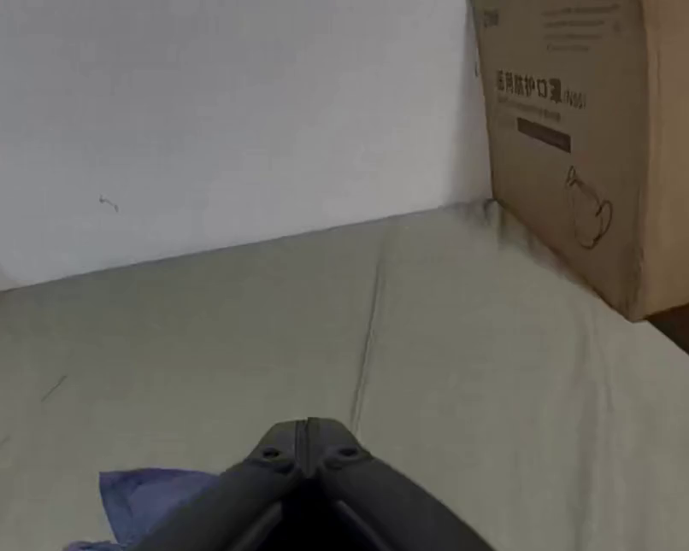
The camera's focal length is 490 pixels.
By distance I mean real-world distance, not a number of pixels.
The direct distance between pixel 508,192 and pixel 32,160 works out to 1.139 m.
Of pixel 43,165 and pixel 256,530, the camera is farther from pixel 43,165.
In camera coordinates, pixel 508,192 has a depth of 1.047 m.
